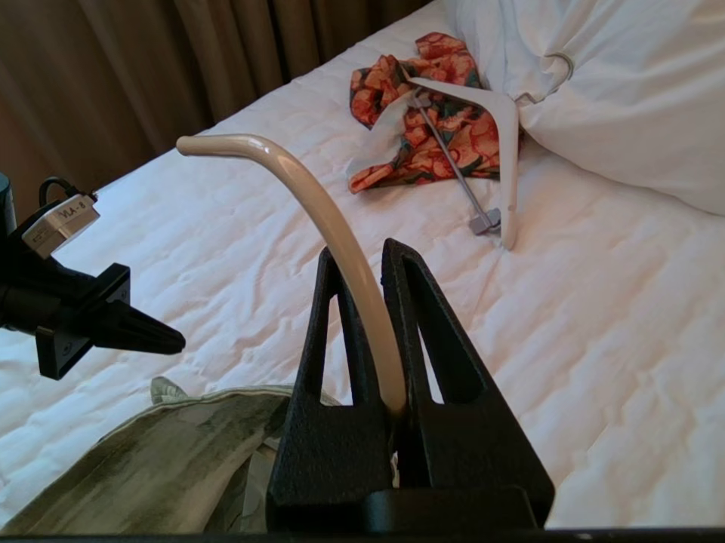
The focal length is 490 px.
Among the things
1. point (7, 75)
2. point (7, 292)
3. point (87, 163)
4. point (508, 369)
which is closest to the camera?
point (7, 292)

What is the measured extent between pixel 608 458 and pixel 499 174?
47.2 centimetres

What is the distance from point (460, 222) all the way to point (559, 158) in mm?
225

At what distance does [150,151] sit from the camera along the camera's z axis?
5.485 ft

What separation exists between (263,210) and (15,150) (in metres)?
1.068

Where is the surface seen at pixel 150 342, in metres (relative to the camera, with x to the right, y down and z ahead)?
(-0.196, 0.065, 0.437)

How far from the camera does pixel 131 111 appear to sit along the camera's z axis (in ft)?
5.165

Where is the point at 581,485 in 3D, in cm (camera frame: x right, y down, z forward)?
(22.7, 22.2, 51.2)

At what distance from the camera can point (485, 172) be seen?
83.2 centimetres

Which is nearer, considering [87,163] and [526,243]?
[526,243]

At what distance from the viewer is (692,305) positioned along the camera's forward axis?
64.4 cm

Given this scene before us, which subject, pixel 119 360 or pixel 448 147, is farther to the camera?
pixel 448 147

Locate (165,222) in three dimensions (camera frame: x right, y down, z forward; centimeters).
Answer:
(-35.4, -8.9, 85.1)

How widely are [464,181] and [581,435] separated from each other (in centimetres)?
44.1

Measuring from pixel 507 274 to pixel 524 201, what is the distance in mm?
154

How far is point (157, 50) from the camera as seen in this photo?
60.35 inches

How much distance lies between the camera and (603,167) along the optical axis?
30.64 inches

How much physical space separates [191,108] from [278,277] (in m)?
1.218

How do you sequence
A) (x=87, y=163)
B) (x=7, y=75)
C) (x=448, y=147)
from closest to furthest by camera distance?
(x=448, y=147) < (x=7, y=75) < (x=87, y=163)

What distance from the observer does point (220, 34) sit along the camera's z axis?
150.5 cm

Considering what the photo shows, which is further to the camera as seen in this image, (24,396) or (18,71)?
(18,71)

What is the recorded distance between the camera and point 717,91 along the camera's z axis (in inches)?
25.48

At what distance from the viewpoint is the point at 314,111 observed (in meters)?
1.024
